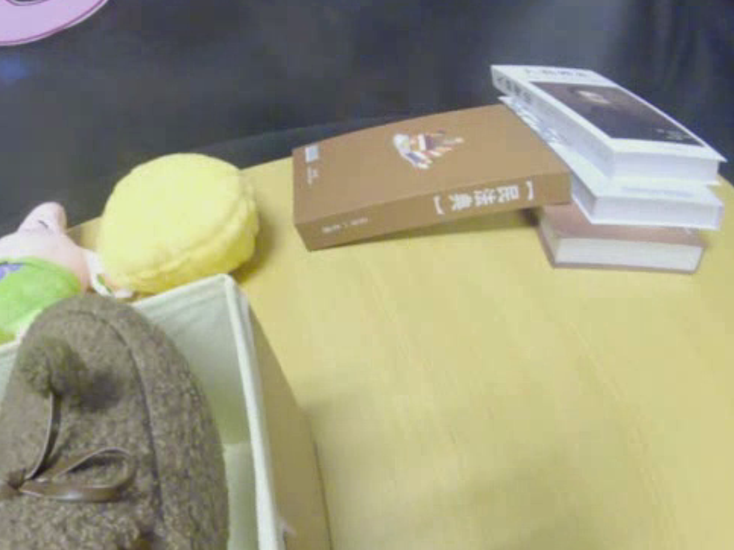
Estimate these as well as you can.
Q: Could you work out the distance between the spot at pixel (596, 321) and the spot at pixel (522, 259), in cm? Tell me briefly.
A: I'd say 9.8 centimeters.
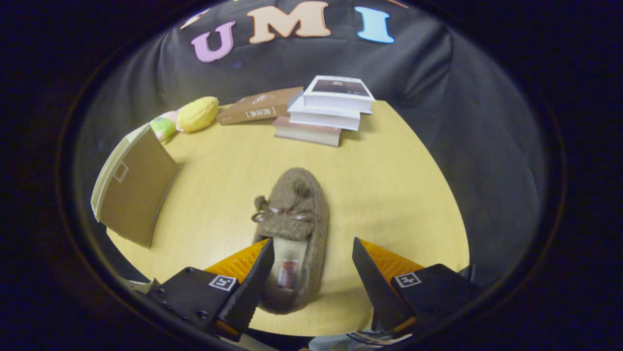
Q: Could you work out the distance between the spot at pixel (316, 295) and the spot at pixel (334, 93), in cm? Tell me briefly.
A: I'd say 44.3 centimeters.
